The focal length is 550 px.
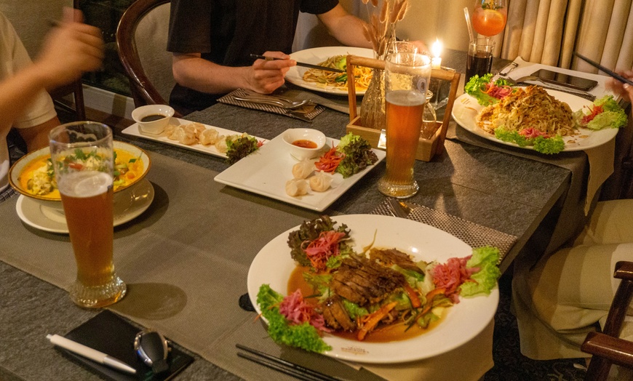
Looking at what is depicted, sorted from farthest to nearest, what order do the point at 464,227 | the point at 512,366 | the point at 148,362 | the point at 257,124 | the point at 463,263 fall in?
the point at 512,366
the point at 257,124
the point at 464,227
the point at 463,263
the point at 148,362

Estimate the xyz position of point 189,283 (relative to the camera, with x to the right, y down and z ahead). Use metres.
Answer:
(-0.25, 0.18, 1.07)

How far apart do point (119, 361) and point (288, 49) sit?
2.11 metres

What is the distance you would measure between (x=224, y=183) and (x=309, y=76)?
842 mm

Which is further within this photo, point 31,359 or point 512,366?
point 512,366

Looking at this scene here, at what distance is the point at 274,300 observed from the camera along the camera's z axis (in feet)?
3.03

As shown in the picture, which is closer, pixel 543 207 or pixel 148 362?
pixel 148 362

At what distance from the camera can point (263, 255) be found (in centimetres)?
106

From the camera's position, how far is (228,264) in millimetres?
1126

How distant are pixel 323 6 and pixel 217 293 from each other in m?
2.07

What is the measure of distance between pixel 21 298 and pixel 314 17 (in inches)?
96.8

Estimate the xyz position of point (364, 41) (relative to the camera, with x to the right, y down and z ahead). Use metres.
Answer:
(0.23, -0.72, 2.66)

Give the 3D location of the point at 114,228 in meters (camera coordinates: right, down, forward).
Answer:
(-0.46, 0.09, 1.24)

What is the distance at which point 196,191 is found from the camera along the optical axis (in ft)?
4.61

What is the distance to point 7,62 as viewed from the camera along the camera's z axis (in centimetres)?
194

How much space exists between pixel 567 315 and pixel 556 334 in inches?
3.1

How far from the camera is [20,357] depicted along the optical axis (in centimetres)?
90

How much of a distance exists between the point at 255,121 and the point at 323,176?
21.4 inches

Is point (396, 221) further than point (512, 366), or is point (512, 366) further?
point (512, 366)

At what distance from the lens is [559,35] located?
2.42 metres

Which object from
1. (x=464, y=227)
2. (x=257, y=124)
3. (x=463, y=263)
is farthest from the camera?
(x=257, y=124)

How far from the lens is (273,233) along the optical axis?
1235 mm

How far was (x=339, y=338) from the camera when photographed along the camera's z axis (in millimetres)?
888
